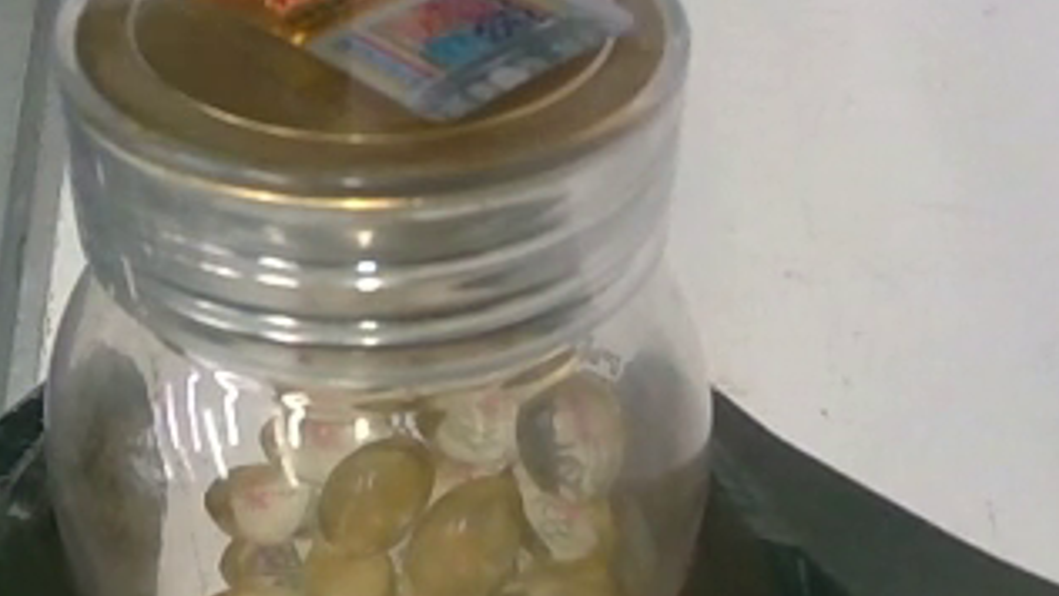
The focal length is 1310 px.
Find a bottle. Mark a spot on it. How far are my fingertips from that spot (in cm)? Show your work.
Where the fingertips would meet: at (384, 361), depth ≈ 14.9 cm
Bottle: at (380, 413), depth ≈ 8.2 cm
Ahead = object depth − fingertip depth = 8.2 − 14.9 = -6.7 cm
Right of the fingertips ≈ 0.0 cm
Down from the fingertips ≈ -0.5 cm
Total distance = √(ahead² + right² + down²) = √((-6.7)² + 0.0² + (-0.5)²) = 6.7 cm
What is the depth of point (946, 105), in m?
0.41
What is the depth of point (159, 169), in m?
0.08
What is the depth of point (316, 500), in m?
0.08
